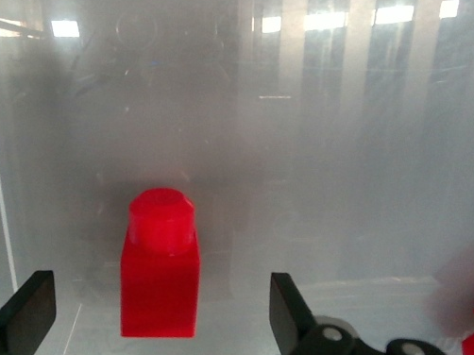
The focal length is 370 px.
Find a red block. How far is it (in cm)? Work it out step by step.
Position in the image: (160, 256)
Endpoints: (160, 188), (160, 336)
Apparent size = 336 - 188 = 148 px
Real size ≈ 6.1 cm
Distance = focal length * real size / apparent size = 370 * 6.1 / 148 = 15.2 cm
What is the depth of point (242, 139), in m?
0.16
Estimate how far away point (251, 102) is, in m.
0.16
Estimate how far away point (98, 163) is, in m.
0.16
